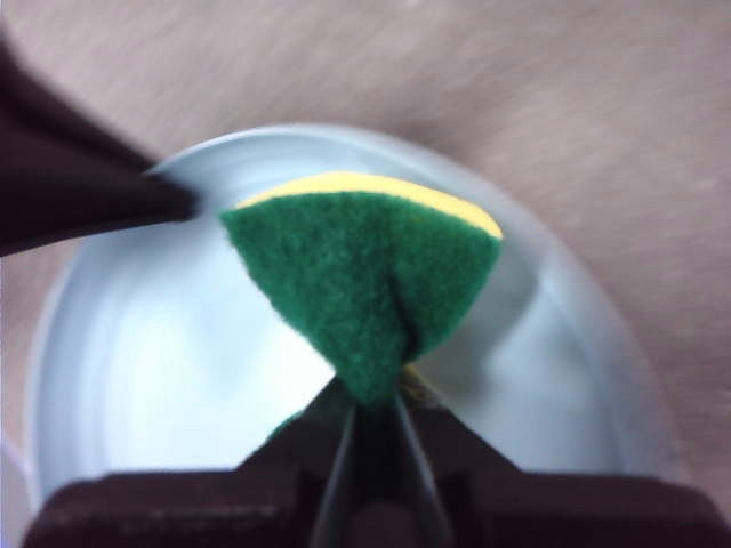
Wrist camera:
1. Tell me if the spot at pixel x=239, y=34 is beyond 40 in from the camera.
no
2. Checking: how far is the cloth at x=367, y=280 from my camera right now? [inches]
4.7 in
3. Compute the depth of the spot at pixel x=481, y=174 in camera coordinates. [inches]
13.6 in
4. Does the spot at pixel x=650, y=451 lie beyond 7 in of the camera?
yes
5. Compare the spot at pixel x=422, y=375 with the spot at pixel x=489, y=499: which one is closer to the camera?
the spot at pixel x=489, y=499
6. the depth at the spot at pixel x=249, y=65? [inches]
16.1 in
